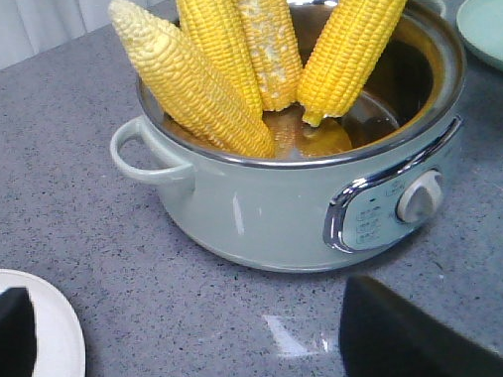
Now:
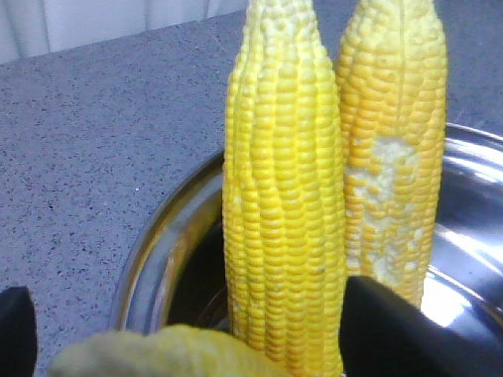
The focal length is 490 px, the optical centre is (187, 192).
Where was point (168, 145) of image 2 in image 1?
hidden
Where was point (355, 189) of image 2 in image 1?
[243, 12]
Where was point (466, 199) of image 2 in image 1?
[318, 18]
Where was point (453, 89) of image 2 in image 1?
out of view
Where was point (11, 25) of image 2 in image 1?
[60, 18]
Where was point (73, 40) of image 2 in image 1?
[101, 21]
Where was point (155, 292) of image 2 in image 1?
hidden
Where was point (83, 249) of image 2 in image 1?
hidden
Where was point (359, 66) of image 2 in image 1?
out of view
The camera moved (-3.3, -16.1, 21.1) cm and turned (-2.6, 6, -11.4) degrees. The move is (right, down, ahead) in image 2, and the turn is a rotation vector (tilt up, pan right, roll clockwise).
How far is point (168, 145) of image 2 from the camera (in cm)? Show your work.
In image 1: hidden, so can't triangulate
Depth by eye ≈ 41.4 cm
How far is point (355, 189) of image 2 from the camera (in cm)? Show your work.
In image 1: (243, 12)
Lens distortion: small
Without the rotation = (243, 12) rotated by (2.6, -6, 11.4) degrees = (229, -2)
Disparity in y = -2 − 189 = -191 px
Pixels from centre = -2 − 192 = -194 px
Depth = (focal length × move down − pixels from centre × move ahead) / disparity = (490 × (-16.1) − (-194) × 21.1) / (-191) = (-7889 − (-4093.4)) / (-191) = -3795.6 / (-191) = 19.9 cm
